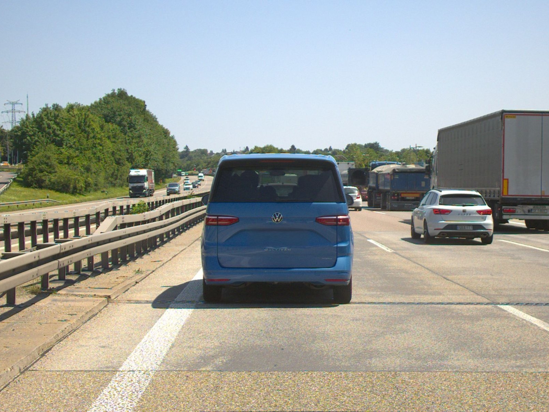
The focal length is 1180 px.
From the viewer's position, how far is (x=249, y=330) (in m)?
11.7

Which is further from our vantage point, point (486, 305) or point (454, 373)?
point (486, 305)

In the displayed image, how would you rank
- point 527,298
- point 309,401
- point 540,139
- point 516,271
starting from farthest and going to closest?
point 540,139 → point 516,271 → point 527,298 → point 309,401

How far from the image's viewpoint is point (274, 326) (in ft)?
39.5

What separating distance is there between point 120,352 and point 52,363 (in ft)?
2.33

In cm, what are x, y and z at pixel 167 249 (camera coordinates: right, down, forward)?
(-248, 99, 2734)

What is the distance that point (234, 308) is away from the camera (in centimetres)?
1377

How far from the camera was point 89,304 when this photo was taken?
44.8 feet

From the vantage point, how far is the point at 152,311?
13420 mm

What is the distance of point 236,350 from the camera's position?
34.1ft

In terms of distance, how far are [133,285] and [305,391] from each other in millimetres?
8291

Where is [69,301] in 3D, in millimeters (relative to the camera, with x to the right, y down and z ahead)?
(-2410, 1115, 13870)

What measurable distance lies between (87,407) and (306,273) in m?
6.09

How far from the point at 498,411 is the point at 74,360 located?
374 centimetres

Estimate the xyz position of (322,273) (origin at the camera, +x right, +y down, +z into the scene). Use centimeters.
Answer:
(55, 78, 1372)

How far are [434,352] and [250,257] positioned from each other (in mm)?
3878

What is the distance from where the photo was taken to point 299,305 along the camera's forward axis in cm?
1409

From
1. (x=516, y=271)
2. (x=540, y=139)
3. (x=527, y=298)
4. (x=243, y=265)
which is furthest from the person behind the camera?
(x=540, y=139)

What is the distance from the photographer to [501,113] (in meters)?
39.6

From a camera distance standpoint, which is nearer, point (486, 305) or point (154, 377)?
point (154, 377)

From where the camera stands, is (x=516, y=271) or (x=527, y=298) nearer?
(x=527, y=298)

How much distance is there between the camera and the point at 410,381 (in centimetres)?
886

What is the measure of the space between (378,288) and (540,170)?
866 inches
